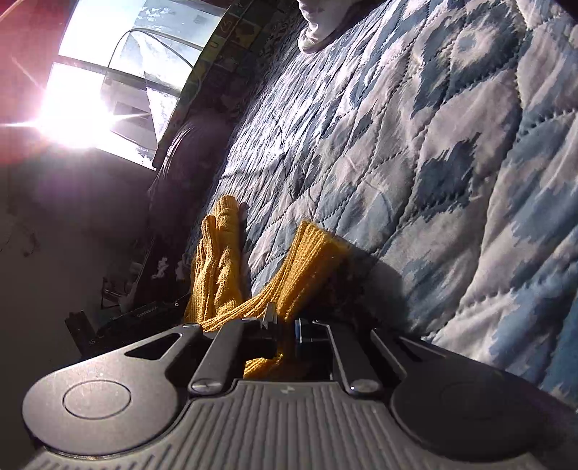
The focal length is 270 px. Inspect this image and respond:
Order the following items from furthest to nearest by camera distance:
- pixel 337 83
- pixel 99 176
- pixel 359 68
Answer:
pixel 99 176 > pixel 337 83 > pixel 359 68

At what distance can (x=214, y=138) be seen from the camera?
121.0 centimetres

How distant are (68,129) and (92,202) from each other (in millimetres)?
683

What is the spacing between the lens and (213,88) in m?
1.47

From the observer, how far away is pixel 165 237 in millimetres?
1409

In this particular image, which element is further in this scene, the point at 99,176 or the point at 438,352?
the point at 99,176

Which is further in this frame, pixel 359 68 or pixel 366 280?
pixel 359 68

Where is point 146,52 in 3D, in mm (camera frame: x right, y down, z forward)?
(-900, -1235, 1239)

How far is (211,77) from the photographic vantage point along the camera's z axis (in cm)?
141.1

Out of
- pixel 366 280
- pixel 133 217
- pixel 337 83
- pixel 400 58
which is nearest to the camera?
pixel 366 280

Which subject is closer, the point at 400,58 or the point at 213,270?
the point at 400,58

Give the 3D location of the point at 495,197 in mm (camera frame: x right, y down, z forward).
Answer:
(69, -15, 67)

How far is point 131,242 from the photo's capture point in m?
2.14

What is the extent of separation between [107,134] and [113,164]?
0.837 ft

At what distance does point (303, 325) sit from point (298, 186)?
0.15m

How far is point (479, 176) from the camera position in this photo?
74mm

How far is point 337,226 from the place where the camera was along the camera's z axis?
0.489 feet

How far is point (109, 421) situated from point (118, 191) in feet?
7.57

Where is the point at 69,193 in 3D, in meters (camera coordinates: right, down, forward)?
(-1.897, -0.438, 1.770)

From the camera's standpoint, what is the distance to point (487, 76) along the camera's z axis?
7.3 centimetres

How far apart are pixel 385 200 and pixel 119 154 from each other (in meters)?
2.16

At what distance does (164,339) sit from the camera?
0.246 ft

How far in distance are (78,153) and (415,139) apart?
2381 millimetres
